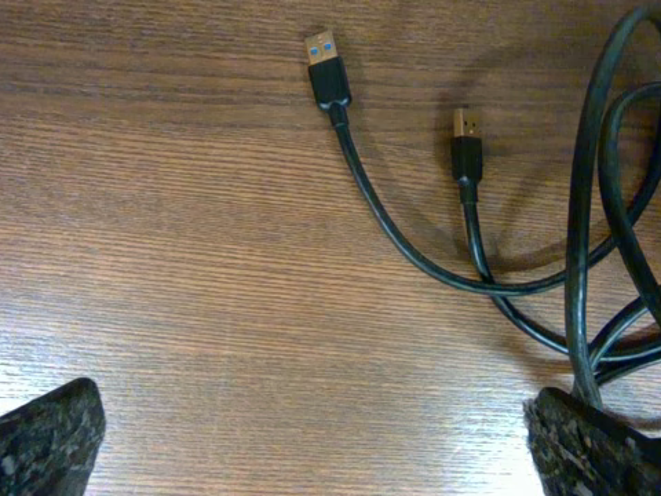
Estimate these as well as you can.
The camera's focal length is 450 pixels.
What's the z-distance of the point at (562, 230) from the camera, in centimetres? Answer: About 20.7 cm.
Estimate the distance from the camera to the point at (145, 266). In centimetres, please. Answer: About 20.0 cm.
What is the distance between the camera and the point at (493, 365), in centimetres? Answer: About 21.1 cm.
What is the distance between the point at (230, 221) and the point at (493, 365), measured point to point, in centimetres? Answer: About 14.0 cm.
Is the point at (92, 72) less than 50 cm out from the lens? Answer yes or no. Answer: Yes.
